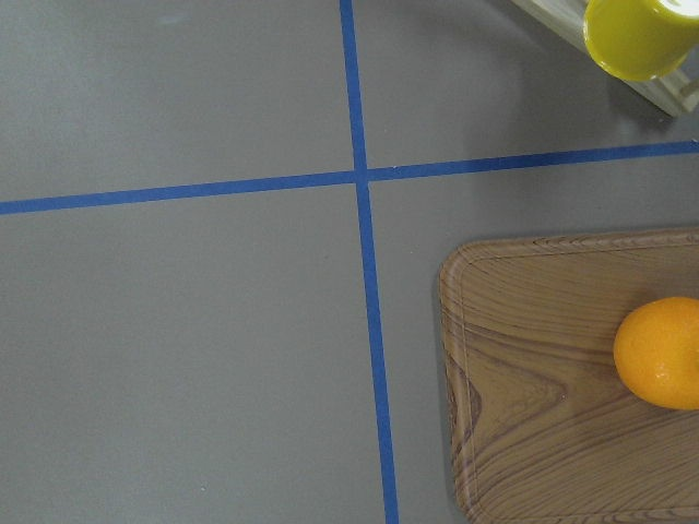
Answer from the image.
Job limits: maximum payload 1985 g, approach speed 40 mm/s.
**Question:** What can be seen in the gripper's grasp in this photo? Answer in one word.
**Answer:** Nothing

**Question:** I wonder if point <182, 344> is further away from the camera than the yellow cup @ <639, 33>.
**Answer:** yep

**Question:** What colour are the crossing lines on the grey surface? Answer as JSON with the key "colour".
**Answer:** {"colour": "blue"}

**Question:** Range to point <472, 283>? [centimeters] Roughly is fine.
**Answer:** The range from the camera to point <472, 283> is 38 centimeters.

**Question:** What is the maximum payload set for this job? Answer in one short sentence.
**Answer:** The maximum payload is 1985 g.

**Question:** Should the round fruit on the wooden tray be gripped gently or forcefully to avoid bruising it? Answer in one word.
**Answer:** Gently

